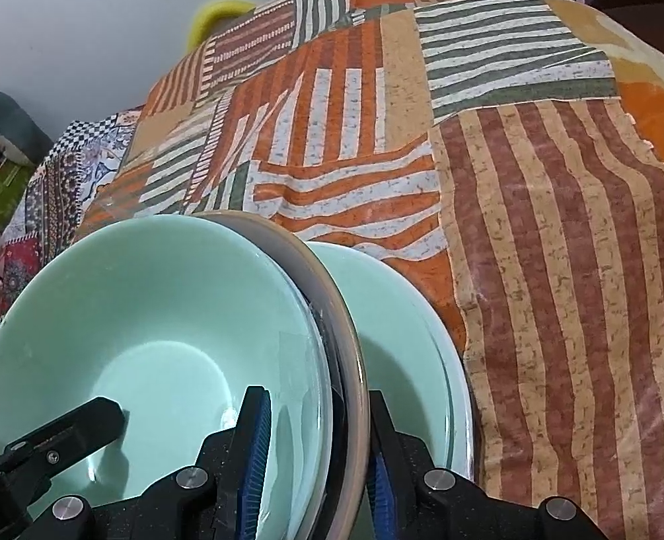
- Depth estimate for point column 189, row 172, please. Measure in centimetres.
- Roughly 35.4 cm from the viewpoint.
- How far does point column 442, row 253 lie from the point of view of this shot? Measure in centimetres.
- 17.4 cm from the camera.
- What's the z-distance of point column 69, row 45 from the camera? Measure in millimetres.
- Estimated at 1171 mm.
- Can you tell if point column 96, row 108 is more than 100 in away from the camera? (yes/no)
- no
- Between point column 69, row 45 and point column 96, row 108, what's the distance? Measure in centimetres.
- Looks like 31.7 cm.
